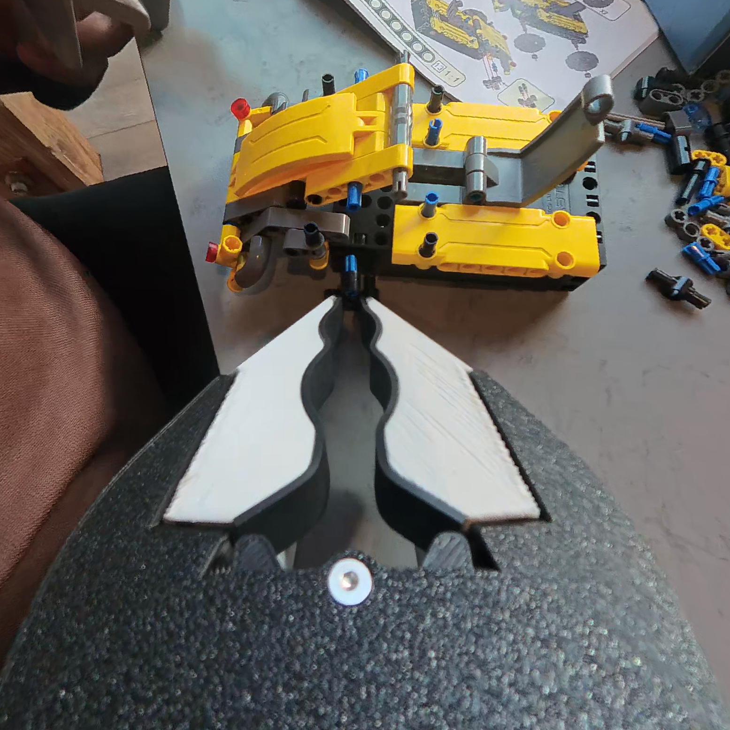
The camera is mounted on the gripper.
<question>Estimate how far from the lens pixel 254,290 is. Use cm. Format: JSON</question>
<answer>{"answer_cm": 16.2}</answer>
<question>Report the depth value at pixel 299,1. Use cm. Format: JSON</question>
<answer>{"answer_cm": 19.8}</answer>
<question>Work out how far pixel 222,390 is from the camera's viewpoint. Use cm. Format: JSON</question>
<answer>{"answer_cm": 9.0}</answer>
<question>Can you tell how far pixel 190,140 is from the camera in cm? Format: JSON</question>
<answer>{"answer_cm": 17.7}</answer>
